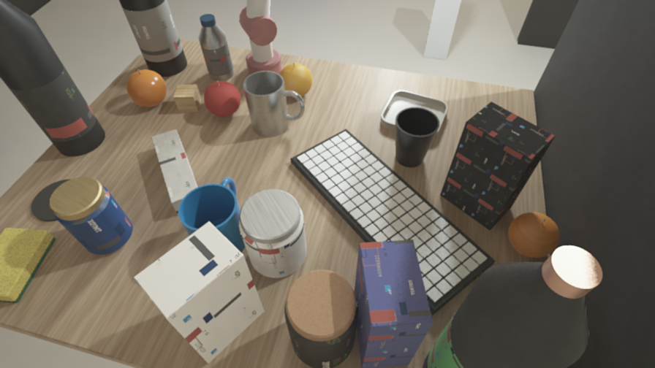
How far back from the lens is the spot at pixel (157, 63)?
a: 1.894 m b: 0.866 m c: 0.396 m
b
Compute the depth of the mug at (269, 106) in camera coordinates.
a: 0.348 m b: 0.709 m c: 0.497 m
b
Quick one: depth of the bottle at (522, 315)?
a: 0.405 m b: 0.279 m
b
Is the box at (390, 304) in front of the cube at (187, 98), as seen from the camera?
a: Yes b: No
a
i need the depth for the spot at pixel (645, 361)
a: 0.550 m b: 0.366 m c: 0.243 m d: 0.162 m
b
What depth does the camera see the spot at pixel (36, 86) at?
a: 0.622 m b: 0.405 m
a
